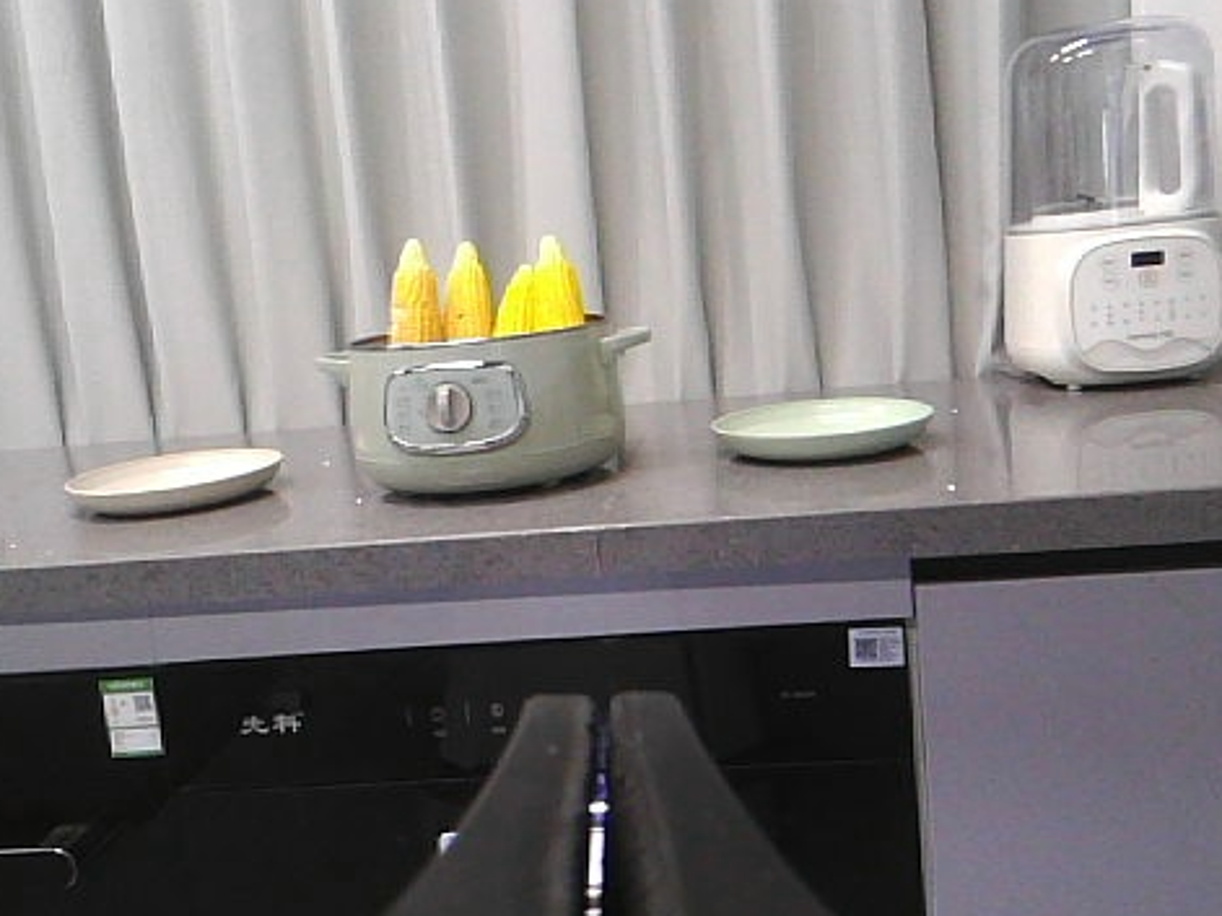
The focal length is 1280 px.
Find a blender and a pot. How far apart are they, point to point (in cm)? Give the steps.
Blender: at (1111, 211), depth: about 131.6 cm
Pot: at (478, 416), depth: about 103.6 cm
Difference across the image: about 65.5 cm
Depth difference = 131.6 - 103.6 = 28.0 cm
Total distance = sqrt(difference across the image^2 + depth difference^2) = sqrt(65.5^2 + 28.0^2) = 71.2 cm
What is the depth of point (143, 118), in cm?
156.3
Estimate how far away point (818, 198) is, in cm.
150.9
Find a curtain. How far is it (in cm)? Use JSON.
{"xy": [35, 144], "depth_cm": 161.8}
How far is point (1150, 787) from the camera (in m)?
0.948
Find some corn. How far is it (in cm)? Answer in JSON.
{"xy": [478, 294], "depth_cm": 122.0}
